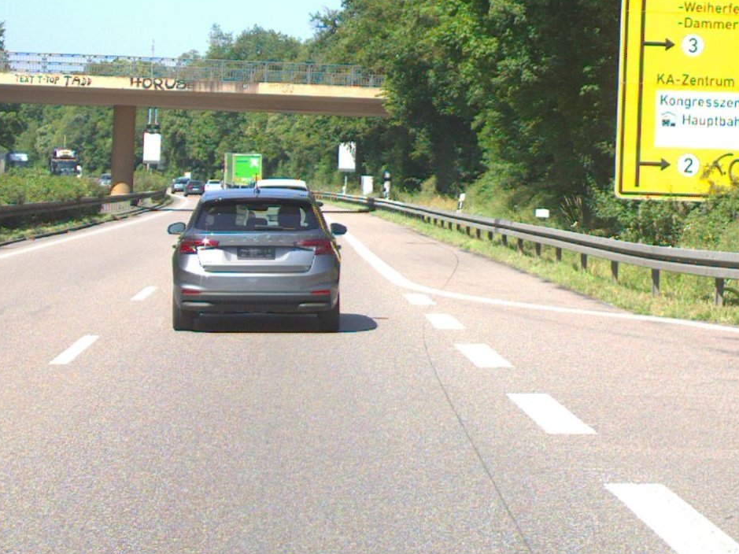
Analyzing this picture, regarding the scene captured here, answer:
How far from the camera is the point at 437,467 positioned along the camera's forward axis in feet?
47.4

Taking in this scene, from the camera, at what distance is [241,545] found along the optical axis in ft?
37.1

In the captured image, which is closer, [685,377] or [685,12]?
[685,377]

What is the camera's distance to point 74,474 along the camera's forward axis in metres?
13.9

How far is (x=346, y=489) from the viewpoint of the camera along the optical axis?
13.3m

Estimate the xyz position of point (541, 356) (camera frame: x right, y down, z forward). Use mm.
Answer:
(1482, 689, 23391)

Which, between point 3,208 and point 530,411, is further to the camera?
point 3,208

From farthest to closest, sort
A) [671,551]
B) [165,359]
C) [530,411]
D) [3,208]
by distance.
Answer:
[3,208]
[165,359]
[530,411]
[671,551]

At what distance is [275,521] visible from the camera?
12.1 metres

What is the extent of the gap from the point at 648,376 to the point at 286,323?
7505 millimetres

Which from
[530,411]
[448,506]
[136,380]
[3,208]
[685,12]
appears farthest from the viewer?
[3,208]

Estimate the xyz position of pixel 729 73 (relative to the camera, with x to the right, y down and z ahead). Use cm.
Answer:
(630, -353, 4722)

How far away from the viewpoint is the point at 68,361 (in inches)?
876

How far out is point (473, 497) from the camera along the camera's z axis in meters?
13.2

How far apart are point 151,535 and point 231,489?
5.20 feet

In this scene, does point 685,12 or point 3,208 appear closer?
point 685,12

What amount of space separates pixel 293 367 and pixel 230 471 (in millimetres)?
7739

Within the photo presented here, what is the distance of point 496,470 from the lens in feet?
47.0

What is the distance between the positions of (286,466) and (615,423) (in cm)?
341

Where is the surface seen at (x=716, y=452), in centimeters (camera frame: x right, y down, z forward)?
(198, 100, 1546)

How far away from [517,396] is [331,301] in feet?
21.5

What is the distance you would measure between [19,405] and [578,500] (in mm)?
5879

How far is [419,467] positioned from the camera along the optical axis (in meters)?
14.5
